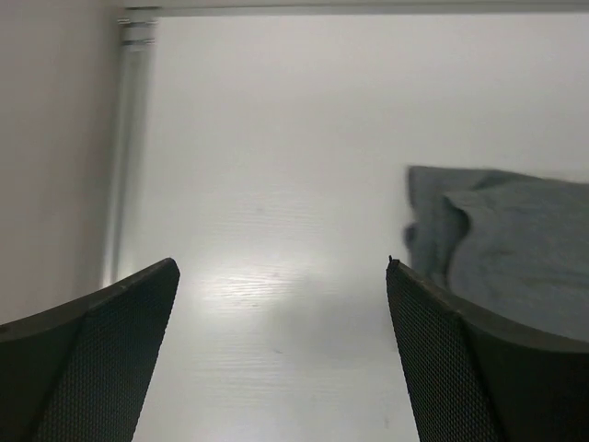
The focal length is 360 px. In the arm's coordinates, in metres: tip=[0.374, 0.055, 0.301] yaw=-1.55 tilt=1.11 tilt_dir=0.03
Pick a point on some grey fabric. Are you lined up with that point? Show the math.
Grey fabric: at (500, 237)
Spot straight below the gripper: (294, 292)
Error right in the picture: about 0.241 m
Error up in the picture: about 0.064 m
Picture right, in the arm's axes = (cos(yaw), sin(yaw)) = (cos(-1.55), sin(-1.55)) = (0.021, -1.000)
Picture up, in the arm's axes = (-sin(yaw), cos(yaw)) = (1.000, 0.021)
Move = error right * picture right + error up * picture up = 0.241 * (0.021, -1.000) + 0.064 * (1.000, 0.021) = (0.069, -0.240) m
Target = tip + move = (0.374, 0.055) + (0.069, -0.240) = (0.443, -0.185) m
Distance to move = sqrt(0.069^2 + (-0.240)^2) = 0.250 m
Lined up (within 0.02 m)? 0.250 >= 0.02, so no
